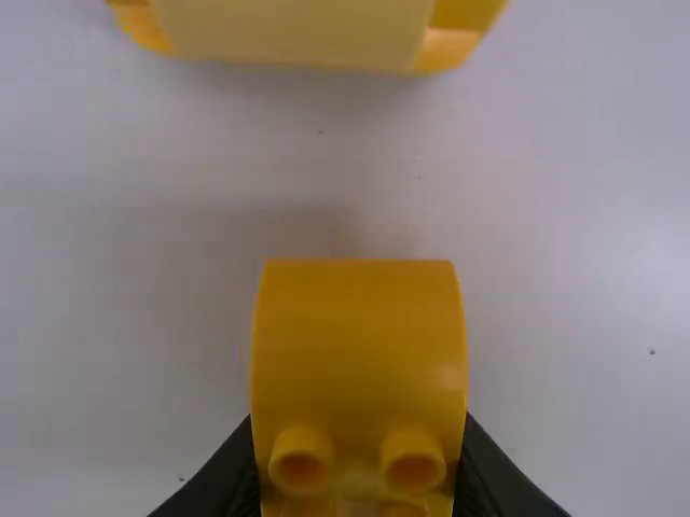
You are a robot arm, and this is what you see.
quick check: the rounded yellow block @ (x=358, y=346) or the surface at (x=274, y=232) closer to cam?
rounded yellow block @ (x=358, y=346)
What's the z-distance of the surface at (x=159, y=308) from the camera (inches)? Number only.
3.7
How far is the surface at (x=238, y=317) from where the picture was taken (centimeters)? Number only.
9.5
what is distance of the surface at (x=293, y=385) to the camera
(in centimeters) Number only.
6.4
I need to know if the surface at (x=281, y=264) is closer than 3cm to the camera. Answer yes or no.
No.
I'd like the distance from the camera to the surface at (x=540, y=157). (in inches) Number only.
3.4
